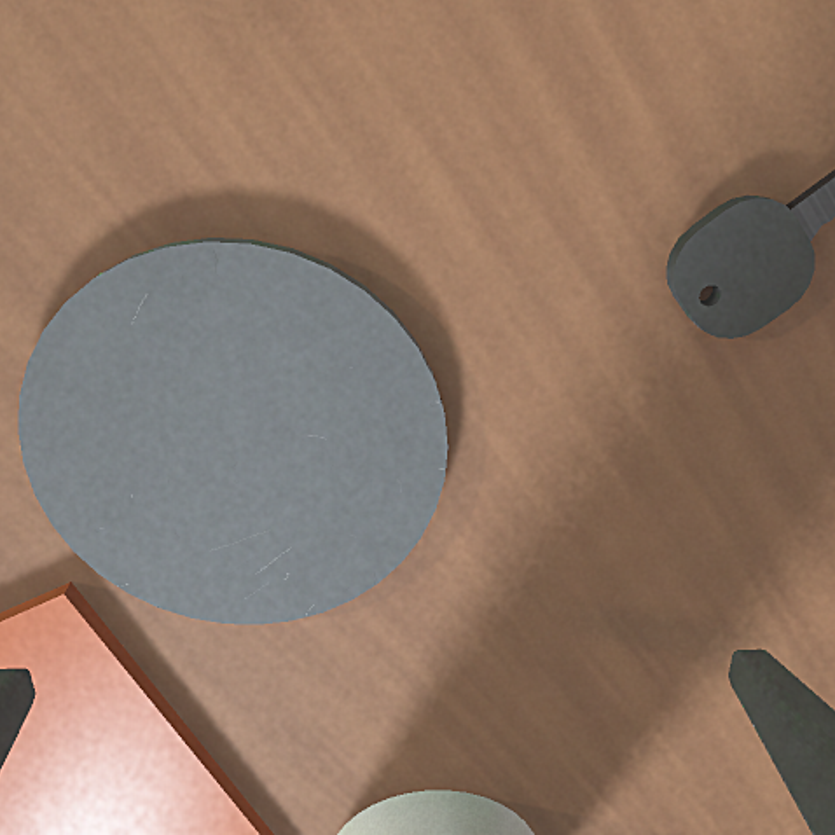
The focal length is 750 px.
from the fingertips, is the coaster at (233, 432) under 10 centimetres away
Yep.

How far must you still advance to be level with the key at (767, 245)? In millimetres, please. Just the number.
43

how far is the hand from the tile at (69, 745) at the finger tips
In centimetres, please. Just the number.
10.6

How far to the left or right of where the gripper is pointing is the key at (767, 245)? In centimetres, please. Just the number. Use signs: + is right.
7.0

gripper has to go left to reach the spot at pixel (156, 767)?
Yep.

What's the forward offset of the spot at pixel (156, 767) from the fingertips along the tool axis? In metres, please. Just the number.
0.043

